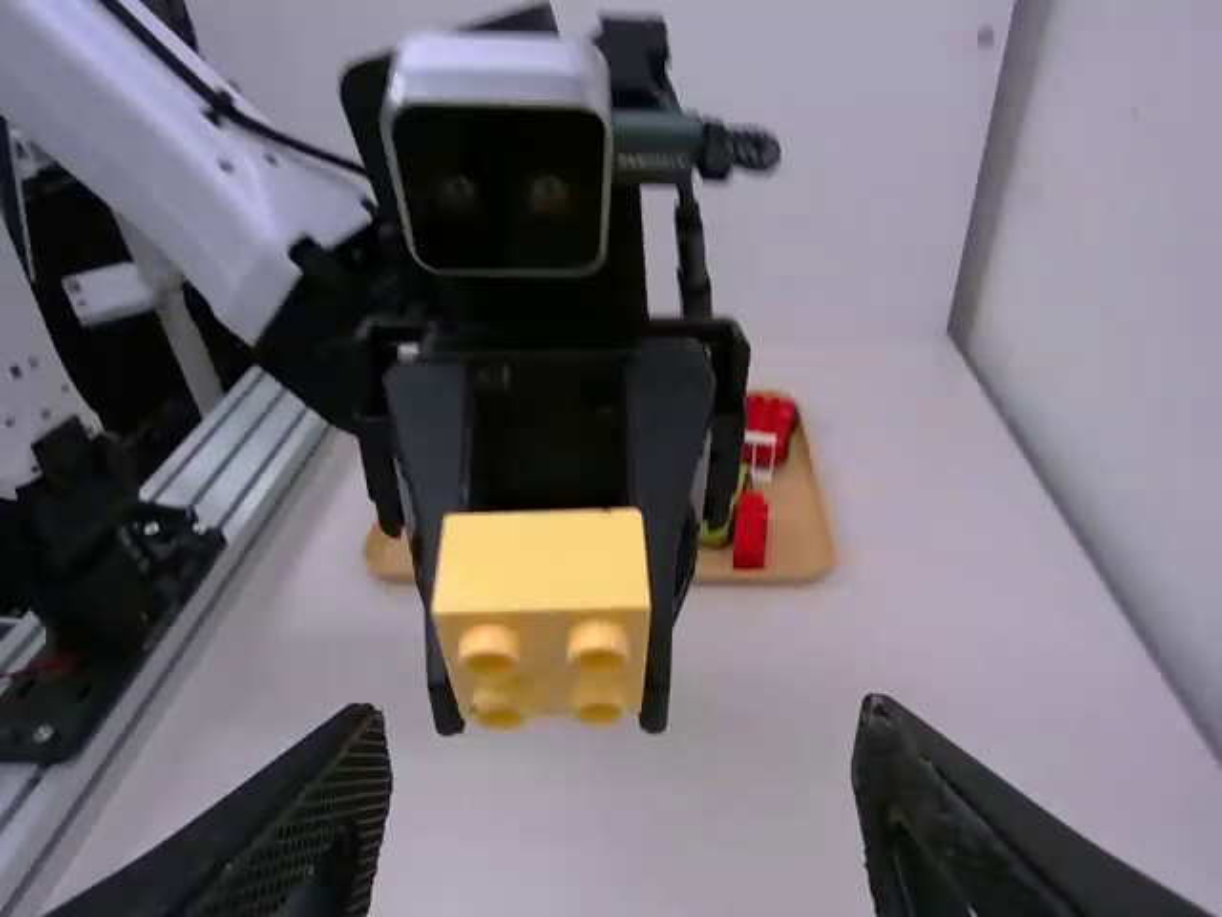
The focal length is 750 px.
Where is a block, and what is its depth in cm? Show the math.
Position in the image: (543, 600)
Edge pixels: (436, 623), (650, 613)
Apparent span = sqrt((650 - 436)^2 + (623 - 613)^2) = 214 px
Physical span: about 3.1 cm
Distance from the camera = focal length * physical span / apparent span = 750 * 3.1 / 214 = 10.9 cm
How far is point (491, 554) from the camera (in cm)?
11.5
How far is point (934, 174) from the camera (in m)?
0.76
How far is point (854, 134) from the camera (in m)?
0.73
